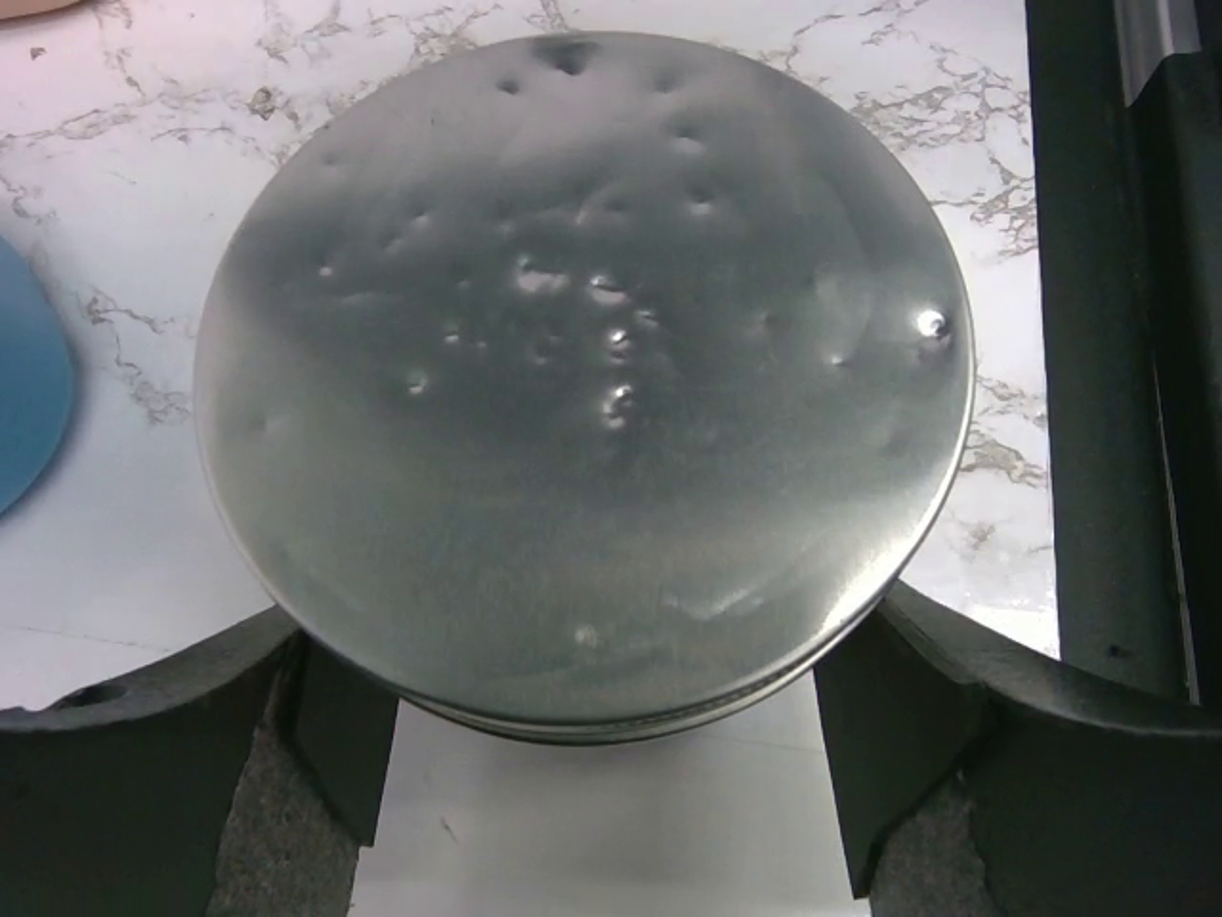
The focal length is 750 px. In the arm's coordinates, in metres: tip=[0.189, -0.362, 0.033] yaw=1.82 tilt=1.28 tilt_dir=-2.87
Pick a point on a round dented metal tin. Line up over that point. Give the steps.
Round dented metal tin: at (583, 362)
Where the gripper would land: (613, 555)
Offset right in the picture ≈ 0.004 m
Offset up in the picture ≈ -0.002 m
Picture right, in the arm's axes = (cos(yaw), sin(yaw)) = (cos(1.82), sin(1.82)) = (-0.247, 0.969)
Picture up, in the arm's axes = (-sin(yaw), cos(yaw)) = (-0.969, -0.247)
Move = offset right × picture right + offset up × picture up = 0.004 × (-0.247, 0.969) + (-0.002) × (-0.969, -0.247) = (0.001, 0.004) m
Goal = tip + move = (0.189, -0.362) + (0.001, 0.004) = (0.190, -0.358) m
Distance to move = √(0.001² + 0.004²) = 0.004 m
Lined up to begin with (within 0.02 m)? 0.004 < 0.02, so yes
